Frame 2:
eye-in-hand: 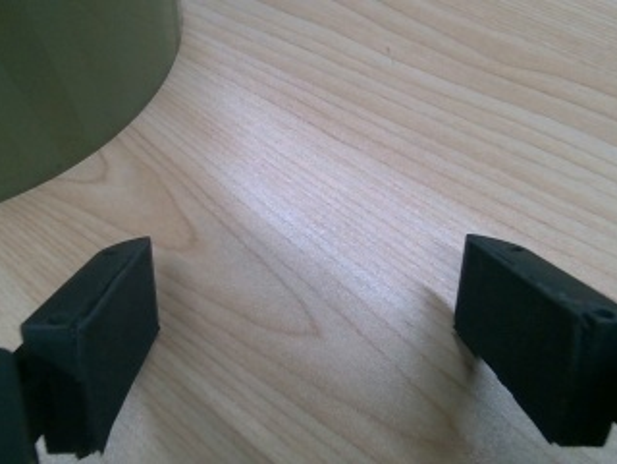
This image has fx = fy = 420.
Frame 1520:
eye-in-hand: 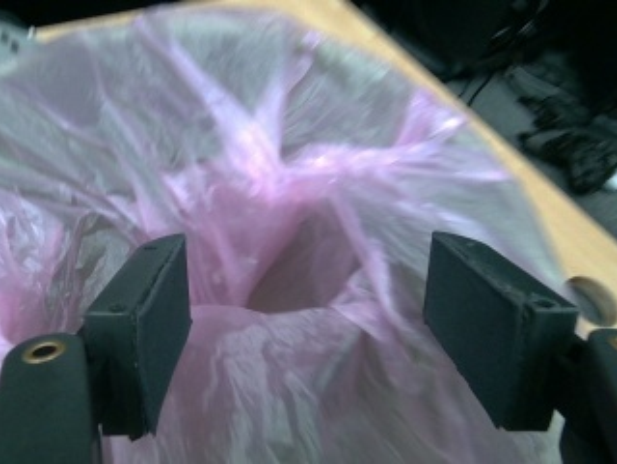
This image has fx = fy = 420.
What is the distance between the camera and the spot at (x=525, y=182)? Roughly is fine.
46 centimeters
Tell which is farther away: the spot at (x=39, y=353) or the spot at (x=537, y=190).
the spot at (x=537, y=190)
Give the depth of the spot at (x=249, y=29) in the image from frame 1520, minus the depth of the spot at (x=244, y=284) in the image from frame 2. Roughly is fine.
7 centimeters
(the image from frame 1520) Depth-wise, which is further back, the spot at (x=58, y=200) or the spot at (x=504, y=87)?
the spot at (x=504, y=87)
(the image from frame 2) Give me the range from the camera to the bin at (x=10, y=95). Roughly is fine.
9 centimeters
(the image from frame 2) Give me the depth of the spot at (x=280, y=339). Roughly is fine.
10 centimeters
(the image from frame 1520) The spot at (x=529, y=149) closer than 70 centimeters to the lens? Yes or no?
no
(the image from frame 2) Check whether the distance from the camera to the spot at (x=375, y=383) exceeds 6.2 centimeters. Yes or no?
yes
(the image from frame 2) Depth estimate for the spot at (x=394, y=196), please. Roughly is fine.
12 centimeters
